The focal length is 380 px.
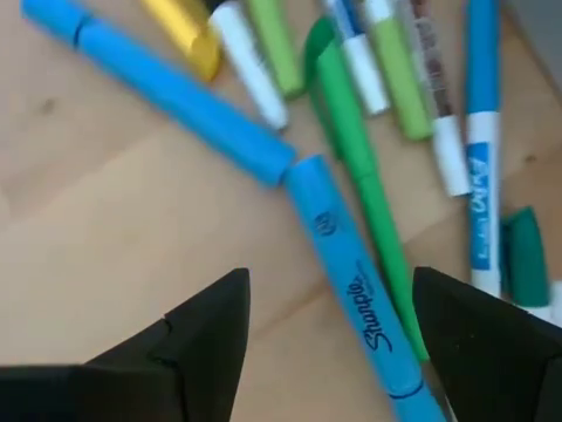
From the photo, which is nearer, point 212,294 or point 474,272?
point 212,294

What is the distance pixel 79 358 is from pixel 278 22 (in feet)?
0.497

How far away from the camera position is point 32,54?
153 millimetres

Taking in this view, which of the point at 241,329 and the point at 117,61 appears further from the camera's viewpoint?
the point at 117,61

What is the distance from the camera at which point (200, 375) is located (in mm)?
68

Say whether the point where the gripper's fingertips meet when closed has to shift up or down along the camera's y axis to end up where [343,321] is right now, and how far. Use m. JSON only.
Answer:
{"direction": "down", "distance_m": 0.024}

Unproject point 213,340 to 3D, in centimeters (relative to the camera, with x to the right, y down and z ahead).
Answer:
(-1.3, 2.5, 7.4)

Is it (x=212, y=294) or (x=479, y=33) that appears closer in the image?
(x=212, y=294)

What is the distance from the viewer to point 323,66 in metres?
0.142

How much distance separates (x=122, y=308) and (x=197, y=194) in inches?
2.14

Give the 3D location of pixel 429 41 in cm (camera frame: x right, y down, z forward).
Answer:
(5.6, -6.4, 14.1)

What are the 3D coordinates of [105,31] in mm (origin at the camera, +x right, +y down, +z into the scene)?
(-64, -66, 140)

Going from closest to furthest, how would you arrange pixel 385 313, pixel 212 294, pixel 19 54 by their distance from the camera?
1. pixel 212 294
2. pixel 385 313
3. pixel 19 54

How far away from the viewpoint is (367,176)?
14.3cm

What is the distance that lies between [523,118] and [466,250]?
2.25 inches

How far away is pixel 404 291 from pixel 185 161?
99 millimetres

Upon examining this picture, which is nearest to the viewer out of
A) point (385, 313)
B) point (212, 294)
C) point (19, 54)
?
point (212, 294)

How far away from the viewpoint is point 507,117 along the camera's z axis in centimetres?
14.7

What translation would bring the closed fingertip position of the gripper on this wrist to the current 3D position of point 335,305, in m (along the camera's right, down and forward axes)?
(0.008, 0.017, 0.040)

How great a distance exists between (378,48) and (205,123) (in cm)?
7.1

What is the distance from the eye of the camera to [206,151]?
0.495 feet

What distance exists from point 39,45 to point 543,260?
0.215 meters

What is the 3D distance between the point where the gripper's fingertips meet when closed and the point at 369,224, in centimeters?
4.5

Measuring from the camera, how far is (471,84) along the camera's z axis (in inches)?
5.64

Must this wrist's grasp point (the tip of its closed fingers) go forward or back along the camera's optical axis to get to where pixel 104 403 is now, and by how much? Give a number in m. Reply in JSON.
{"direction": "back", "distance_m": 0.068}

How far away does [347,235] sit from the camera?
13.3 cm

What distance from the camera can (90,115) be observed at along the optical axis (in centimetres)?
15.2
